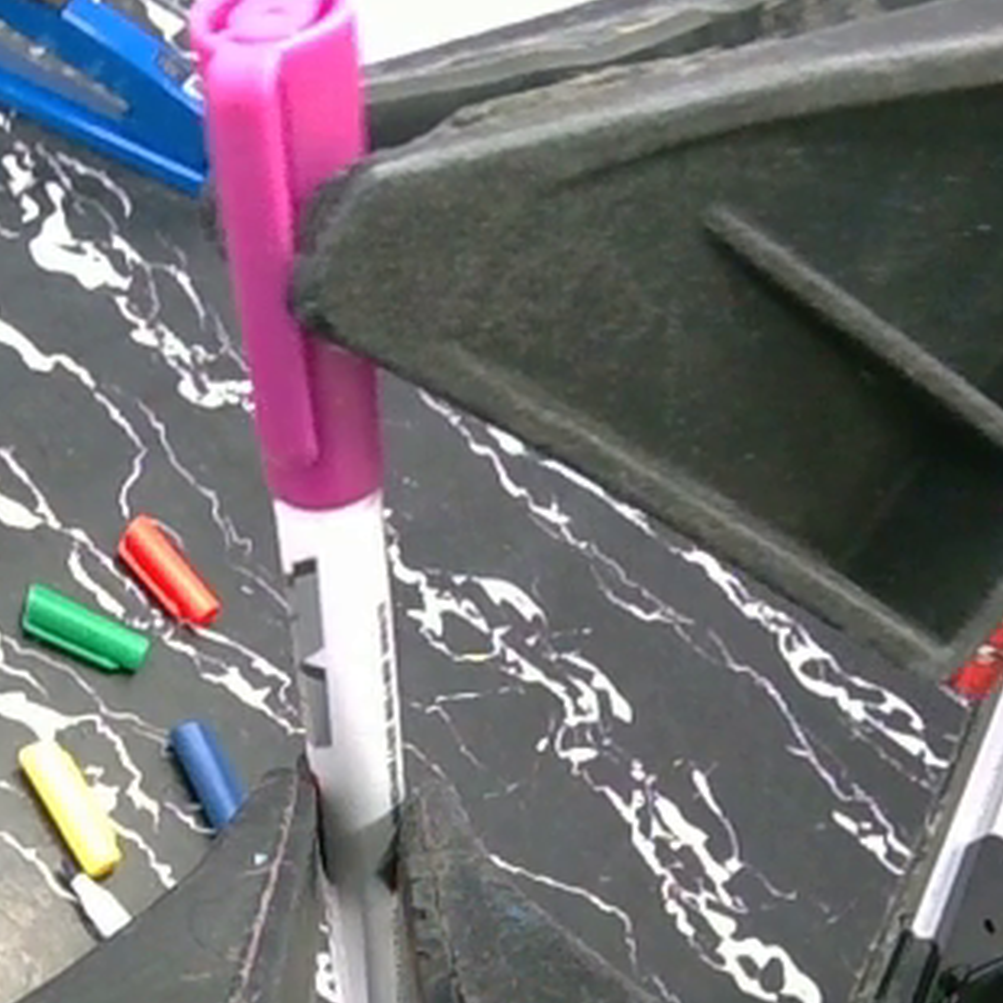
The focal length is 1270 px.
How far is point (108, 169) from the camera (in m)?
0.535
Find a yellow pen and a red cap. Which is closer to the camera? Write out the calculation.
Yellow pen: pixel (49, 769), depth ≈ 37.0 cm
Red cap: pixel (149, 553), depth ≈ 42.5 cm
Compare the depths: 37.0 < 42.5
Closer: yellow pen
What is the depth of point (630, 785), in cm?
47.4
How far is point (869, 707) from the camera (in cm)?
55.6
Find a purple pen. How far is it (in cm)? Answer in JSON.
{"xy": [278, 53], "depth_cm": 8.7}
